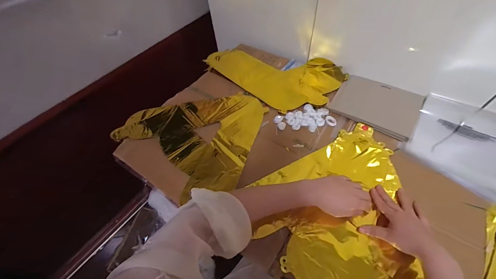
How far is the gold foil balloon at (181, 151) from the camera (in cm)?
58.8
